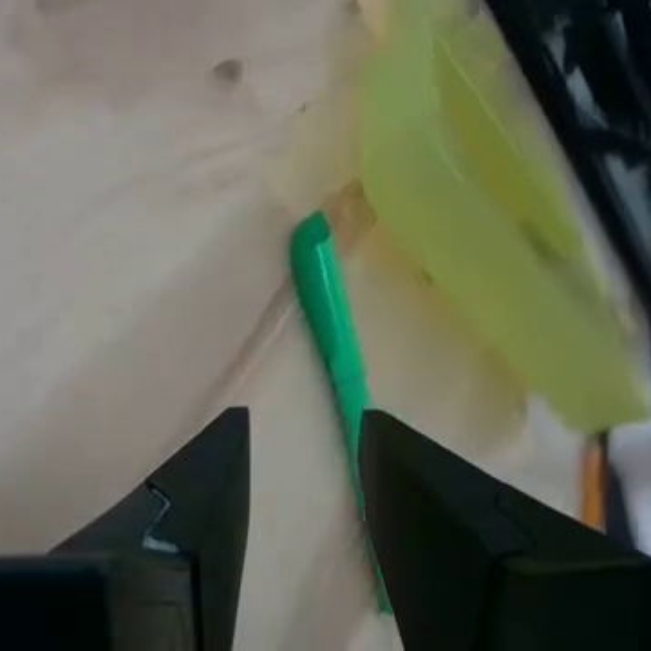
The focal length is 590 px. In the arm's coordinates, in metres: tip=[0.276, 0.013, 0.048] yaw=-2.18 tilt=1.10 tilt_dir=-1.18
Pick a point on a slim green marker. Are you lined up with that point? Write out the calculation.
Slim green marker: at (317, 279)
Where the gripper would land if lowered vertically: (145, 479)
Error right in the picture: about 0.055 m
Error up in the picture: about 0.077 m
Picture right, in the arm's axes = (cos(yaw), sin(yaw)) = (cos(-2.18), sin(-2.18)) = (-0.572, -0.820)
Picture up, in the arm's axes = (-sin(yaw), cos(yaw)) = (0.820, -0.572)
Move = error right * picture right + error up * picture up = 0.055 * (-0.572, -0.820) + 0.077 * (0.820, -0.572) = (0.032, -0.089) m
Goal = tip + move = (0.276, 0.013) + (0.032, -0.089) = (0.308, -0.076) m
Length of the move = sqrt(0.032^2 + (-0.089)^2) = 0.095 m
Lined up (within 0.02 m)? 0.095 >= 0.02, so no
